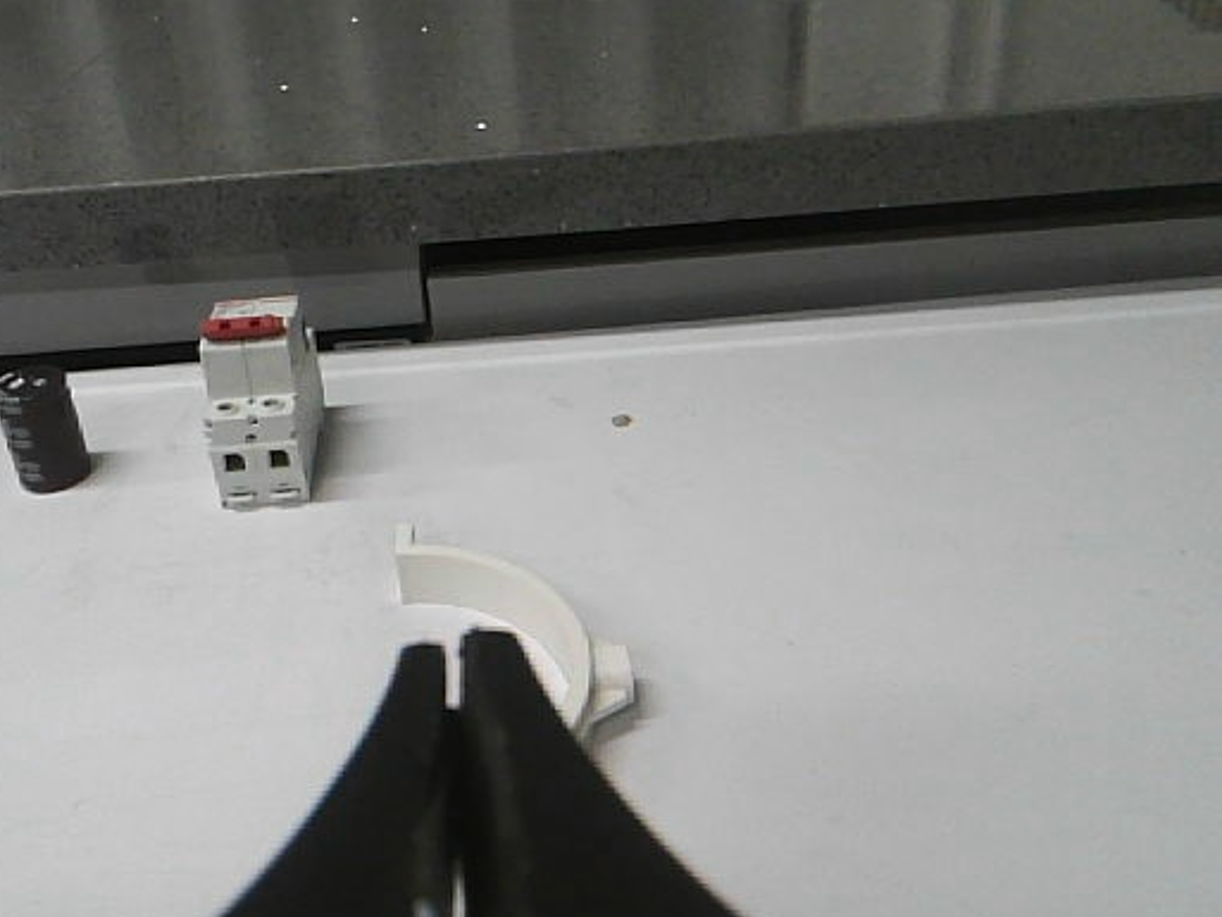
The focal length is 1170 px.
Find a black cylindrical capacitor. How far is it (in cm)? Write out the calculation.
Position in the image: (41, 429)
Edge pixels: (22, 368), (61, 490)
Size in the image = sqrt((61 - 22)**2 + (490 - 368)**2) = 128 px
Physical size ~ 5.3 cm
Depth = focal length * physical size / size in the image = 1170 * 5.3 / 128 = 48.4 cm
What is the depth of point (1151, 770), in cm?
31.9
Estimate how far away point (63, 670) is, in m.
0.396
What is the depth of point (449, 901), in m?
0.076
